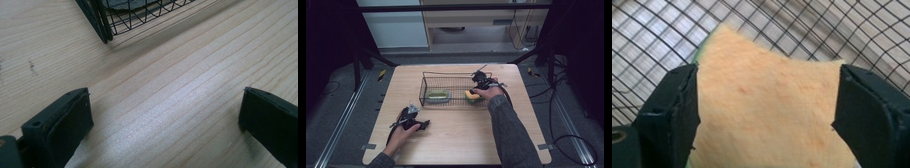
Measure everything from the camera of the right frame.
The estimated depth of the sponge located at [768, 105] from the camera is 14 cm.
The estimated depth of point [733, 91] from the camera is 14 cm.
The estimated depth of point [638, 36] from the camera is 19 cm.
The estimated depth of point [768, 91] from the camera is 14 cm.
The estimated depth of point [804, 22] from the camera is 20 cm.
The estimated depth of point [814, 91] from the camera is 14 cm.
